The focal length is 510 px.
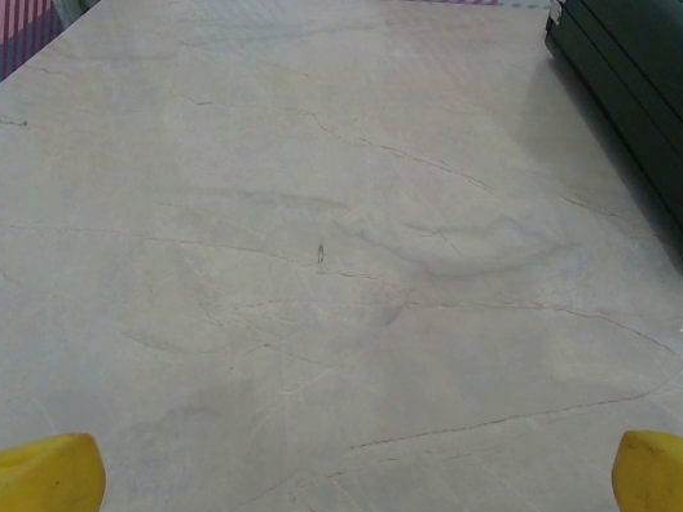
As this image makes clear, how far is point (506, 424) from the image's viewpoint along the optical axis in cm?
15.6

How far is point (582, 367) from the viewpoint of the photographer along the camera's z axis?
0.551 feet

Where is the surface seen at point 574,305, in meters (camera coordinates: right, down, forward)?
(0.087, 0.019, 0.186)

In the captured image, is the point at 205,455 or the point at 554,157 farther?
the point at 554,157

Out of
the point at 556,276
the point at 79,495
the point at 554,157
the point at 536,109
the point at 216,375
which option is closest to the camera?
the point at 79,495

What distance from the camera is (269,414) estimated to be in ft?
0.528

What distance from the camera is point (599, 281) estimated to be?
19.3 centimetres

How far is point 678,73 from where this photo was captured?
0.193m

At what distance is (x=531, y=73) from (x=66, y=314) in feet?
0.909

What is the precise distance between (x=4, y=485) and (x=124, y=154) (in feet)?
0.698

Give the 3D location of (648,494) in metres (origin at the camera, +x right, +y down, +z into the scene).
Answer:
(0.051, 0.040, 0.082)

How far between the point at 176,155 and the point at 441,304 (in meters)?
0.154

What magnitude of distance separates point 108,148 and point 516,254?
20.7 centimetres

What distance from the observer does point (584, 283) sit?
193mm

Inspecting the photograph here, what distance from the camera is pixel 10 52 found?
391mm

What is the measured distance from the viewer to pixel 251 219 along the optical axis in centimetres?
22.3

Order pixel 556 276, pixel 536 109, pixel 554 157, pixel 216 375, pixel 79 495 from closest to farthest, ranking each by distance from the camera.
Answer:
pixel 79 495 → pixel 216 375 → pixel 556 276 → pixel 554 157 → pixel 536 109

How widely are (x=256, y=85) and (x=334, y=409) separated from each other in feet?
0.687

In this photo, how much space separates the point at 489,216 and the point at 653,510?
0.151 m

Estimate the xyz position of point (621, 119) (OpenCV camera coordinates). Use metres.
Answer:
(0.128, -0.062, 0.230)

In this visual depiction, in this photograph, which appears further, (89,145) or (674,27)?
(89,145)

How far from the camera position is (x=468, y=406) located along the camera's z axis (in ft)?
0.526

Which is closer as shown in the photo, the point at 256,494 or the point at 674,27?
the point at 256,494
